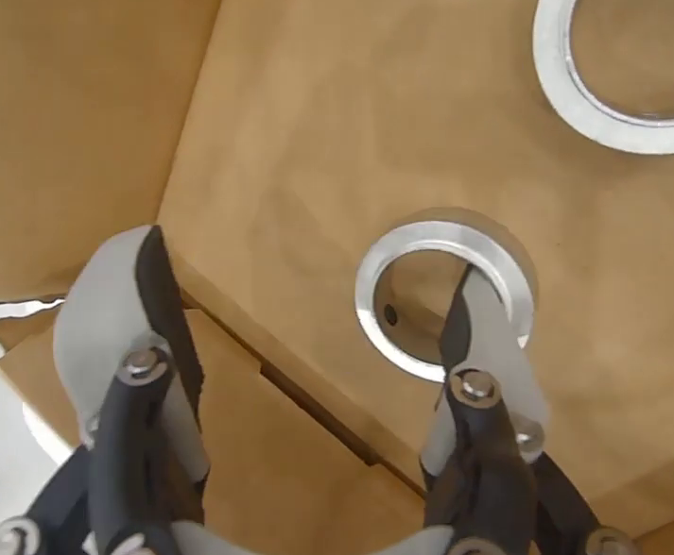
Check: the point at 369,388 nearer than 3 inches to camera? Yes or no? No
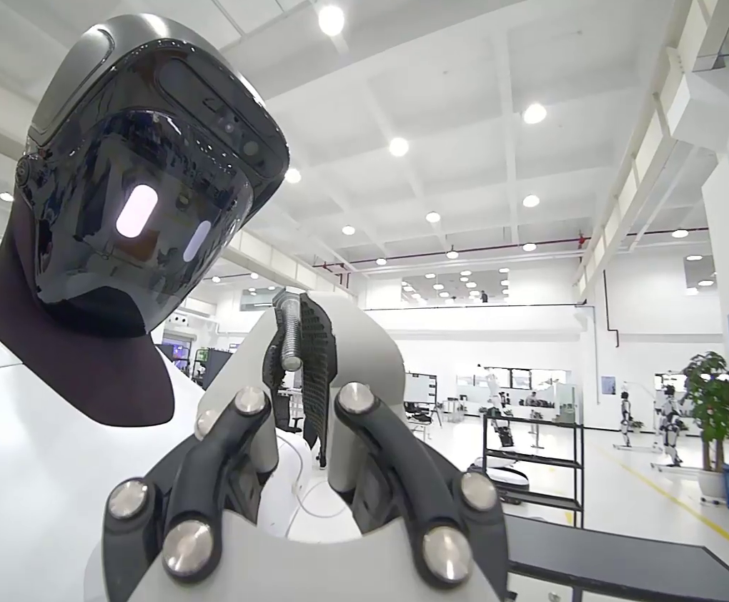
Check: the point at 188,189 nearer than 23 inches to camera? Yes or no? Yes
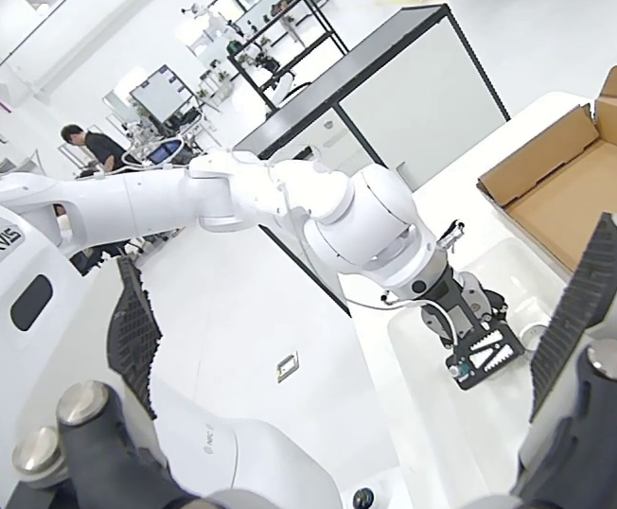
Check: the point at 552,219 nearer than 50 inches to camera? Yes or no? Yes
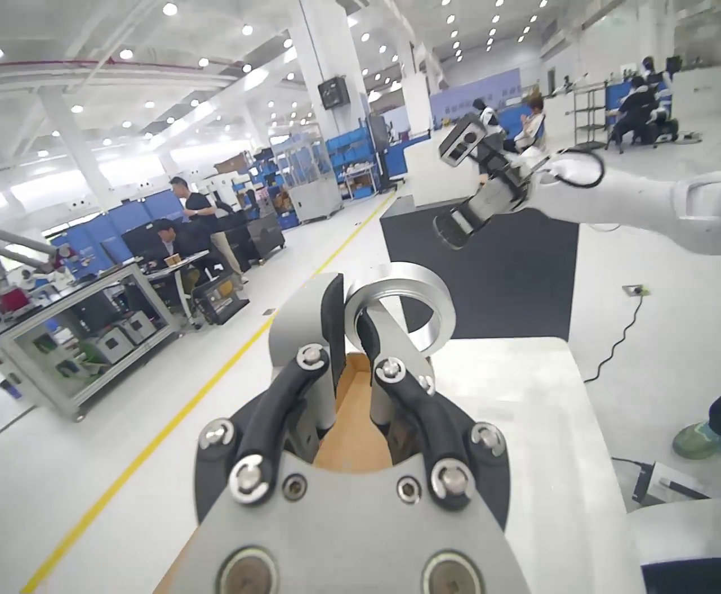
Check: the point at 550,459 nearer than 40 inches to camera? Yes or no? Yes
